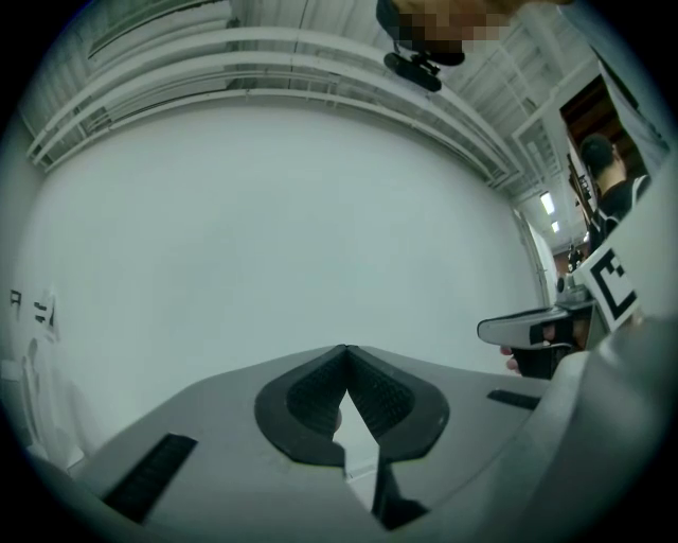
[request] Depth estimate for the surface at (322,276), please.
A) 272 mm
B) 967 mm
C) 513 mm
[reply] C
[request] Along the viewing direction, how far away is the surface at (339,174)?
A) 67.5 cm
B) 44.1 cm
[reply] A
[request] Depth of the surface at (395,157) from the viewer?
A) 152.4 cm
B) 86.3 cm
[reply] B
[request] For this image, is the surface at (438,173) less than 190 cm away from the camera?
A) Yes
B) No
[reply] A
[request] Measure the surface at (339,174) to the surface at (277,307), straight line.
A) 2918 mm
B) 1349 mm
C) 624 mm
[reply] C
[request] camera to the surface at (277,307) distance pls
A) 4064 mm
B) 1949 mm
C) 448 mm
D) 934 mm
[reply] C
